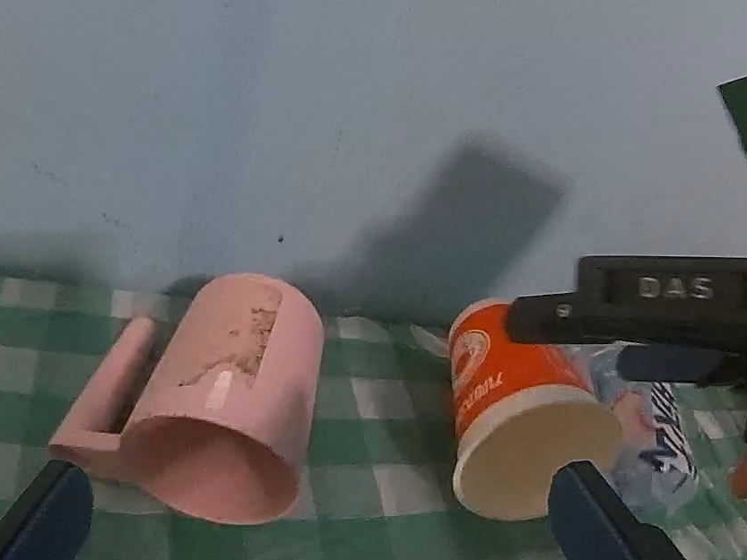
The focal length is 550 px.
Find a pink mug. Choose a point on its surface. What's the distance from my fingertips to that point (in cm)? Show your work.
Where the fingertips would meet: pixel (317, 445), depth ~ 13.1 cm
Pink mug: pixel (188, 449), depth ~ 23.4 cm
Ahead = object depth - fingertip depth = 23.4 - 13.1 = 10.3 cm
Right of the fingertips ~ -5.7 cm
Down from the fingertips ~ 3.0 cm
Distance = sqrt(ahead**2 + right**2 + down**2) = sqrt(10.3**2 + (-5.7)**2 + 3.0**2) = 12.1 cm
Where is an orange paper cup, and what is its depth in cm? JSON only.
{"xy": [527, 412], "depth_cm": 22.9}
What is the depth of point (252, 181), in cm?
28.8
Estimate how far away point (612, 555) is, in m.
0.078
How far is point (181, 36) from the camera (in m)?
0.230
